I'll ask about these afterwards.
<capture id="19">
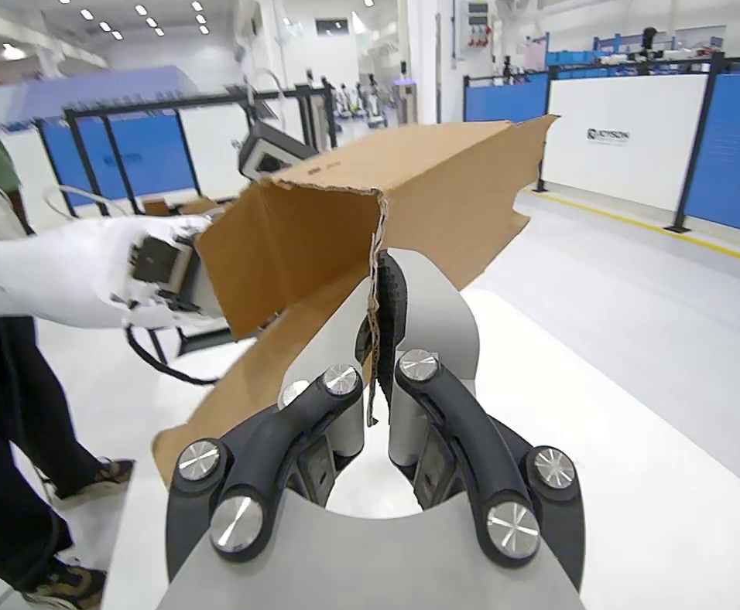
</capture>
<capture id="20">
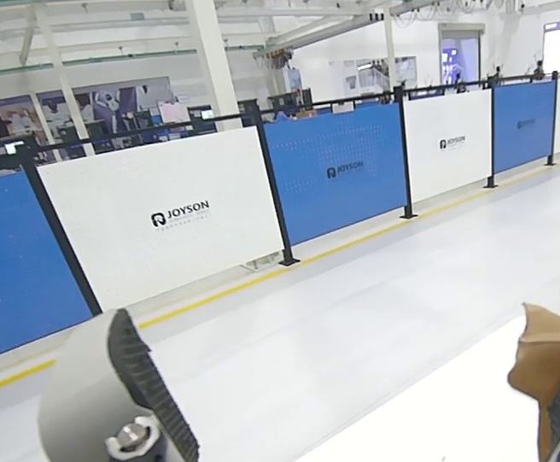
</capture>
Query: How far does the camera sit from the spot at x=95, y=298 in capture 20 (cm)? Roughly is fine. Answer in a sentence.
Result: It's about 290 cm away.
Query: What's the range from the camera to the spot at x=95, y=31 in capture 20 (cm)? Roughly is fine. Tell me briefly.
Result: Somewhere near 622 cm.
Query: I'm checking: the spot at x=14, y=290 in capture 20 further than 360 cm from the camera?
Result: no
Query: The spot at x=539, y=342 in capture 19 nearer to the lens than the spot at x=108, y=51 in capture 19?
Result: yes
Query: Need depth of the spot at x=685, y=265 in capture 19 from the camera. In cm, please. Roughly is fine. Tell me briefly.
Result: Looks like 210 cm.
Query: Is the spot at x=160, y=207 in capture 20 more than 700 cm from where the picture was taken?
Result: no
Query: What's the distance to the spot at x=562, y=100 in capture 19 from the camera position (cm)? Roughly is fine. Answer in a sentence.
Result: It's 298 cm away.
